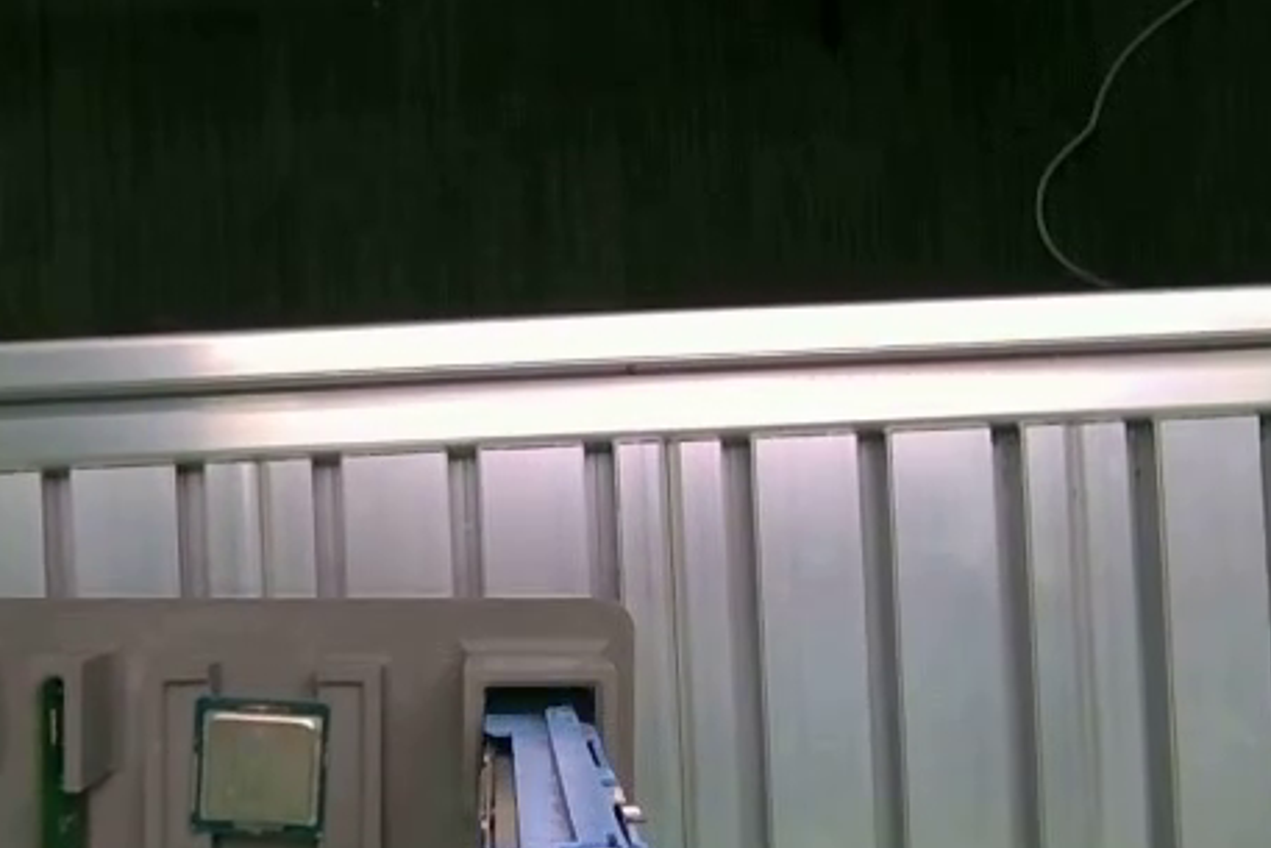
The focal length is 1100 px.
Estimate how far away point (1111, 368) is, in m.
0.32
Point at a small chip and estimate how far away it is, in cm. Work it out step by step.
Location: (260, 749)
Endpoints: (256, 832), (262, 702)
Size in the image = sqrt((262 - 256)**2 + (832 - 702)**2) = 130 px
Actual size ~ 3.5 cm
Depth = focal length * actual size / size in the image = 1100 * 3.5 / 130 = 29.6 cm
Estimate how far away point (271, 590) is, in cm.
31.8
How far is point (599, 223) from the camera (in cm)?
115.2
